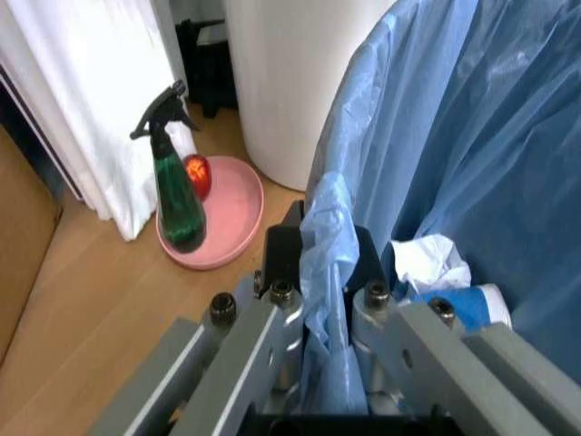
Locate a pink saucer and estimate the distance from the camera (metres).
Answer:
(227, 223), 0.574 metres

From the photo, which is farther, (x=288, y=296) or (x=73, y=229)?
(x=73, y=229)

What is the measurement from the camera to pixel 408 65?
0.494 ft

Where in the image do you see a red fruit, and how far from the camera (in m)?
(198, 174), 0.552 m

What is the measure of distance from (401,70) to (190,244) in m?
0.463

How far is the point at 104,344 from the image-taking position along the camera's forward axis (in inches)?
18.75

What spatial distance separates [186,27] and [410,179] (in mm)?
765

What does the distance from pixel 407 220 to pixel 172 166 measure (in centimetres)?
36.7

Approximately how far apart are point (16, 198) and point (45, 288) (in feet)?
0.411

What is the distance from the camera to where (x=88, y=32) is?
0.405 m

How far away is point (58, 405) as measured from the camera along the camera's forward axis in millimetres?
435

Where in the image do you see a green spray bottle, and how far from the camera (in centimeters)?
(173, 195), 48.6 centimeters

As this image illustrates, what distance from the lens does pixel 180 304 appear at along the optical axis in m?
0.507

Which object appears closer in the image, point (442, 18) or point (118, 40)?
point (442, 18)

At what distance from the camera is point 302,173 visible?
0.585 meters

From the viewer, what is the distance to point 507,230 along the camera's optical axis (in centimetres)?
21.4

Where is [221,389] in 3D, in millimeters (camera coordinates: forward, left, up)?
(63, 14, -27)

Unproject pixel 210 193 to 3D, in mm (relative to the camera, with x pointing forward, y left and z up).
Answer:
(608, 161, 41)

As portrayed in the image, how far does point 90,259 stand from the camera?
21.74 inches

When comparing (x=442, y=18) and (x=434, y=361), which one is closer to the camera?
(x=434, y=361)
